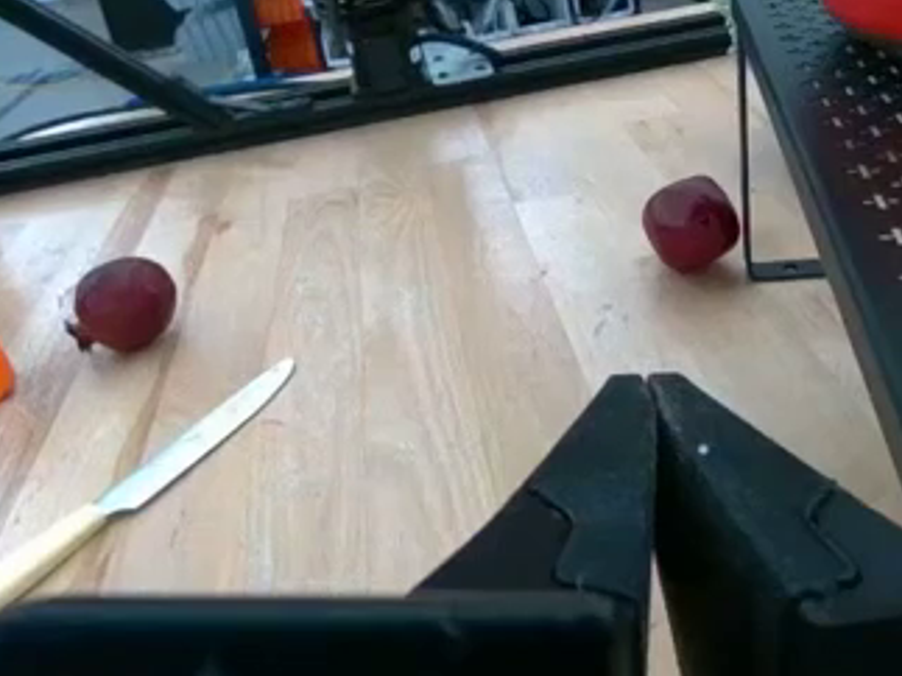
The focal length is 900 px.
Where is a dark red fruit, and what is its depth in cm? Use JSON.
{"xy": [691, 213], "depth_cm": 42.5}
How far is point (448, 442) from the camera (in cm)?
35.8
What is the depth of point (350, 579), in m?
0.301
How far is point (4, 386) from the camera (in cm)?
42.6
